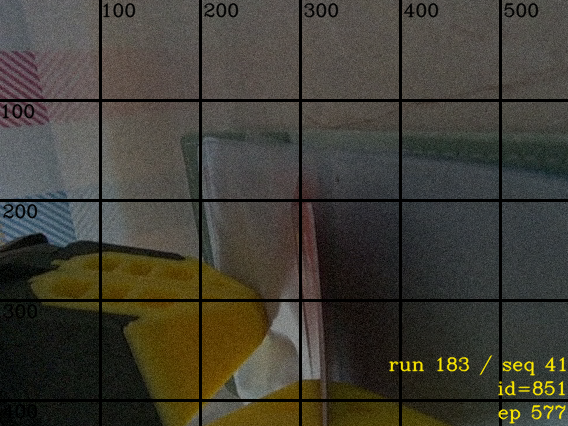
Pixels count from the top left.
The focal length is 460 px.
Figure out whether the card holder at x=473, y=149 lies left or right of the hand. Right
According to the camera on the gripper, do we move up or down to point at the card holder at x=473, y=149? Up
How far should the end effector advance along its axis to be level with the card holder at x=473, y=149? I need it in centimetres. 0.8 cm
